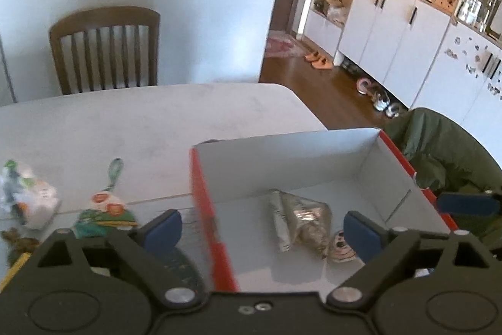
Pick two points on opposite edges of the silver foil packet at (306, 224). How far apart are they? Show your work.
Actual size ≈ 7.4 cm
Opposite edges: (273, 219), (330, 228)
Size in the image = √((330 - 273)² + (228 - 219)²) = 58 px
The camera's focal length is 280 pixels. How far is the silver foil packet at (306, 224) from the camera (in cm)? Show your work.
Depth = focal length × actual size / size in the image = 280 × 7.4 / 58 = 35.7 cm
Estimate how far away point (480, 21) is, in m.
1.405
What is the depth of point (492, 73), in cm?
128.9
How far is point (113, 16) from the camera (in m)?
0.878
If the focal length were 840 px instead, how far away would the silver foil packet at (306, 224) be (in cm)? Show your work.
Depth = focal length × actual size / size in the image = 840 × 7.4 / 58 = 107.2 cm
